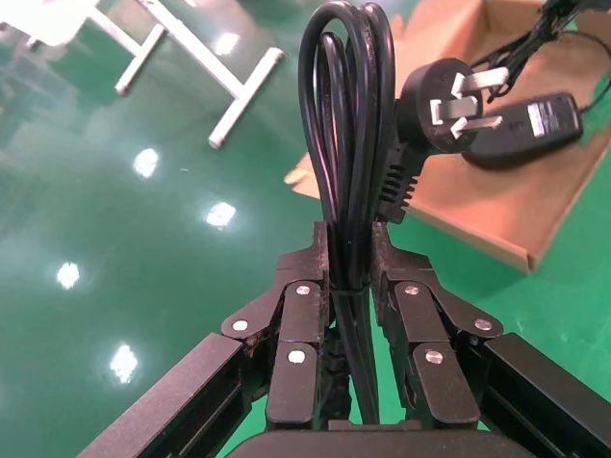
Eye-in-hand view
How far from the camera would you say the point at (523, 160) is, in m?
0.400 m
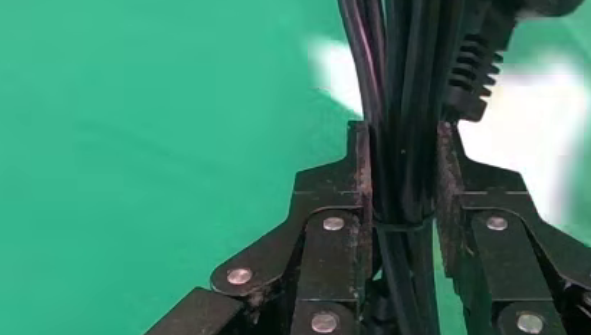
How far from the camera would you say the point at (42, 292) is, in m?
0.357 m
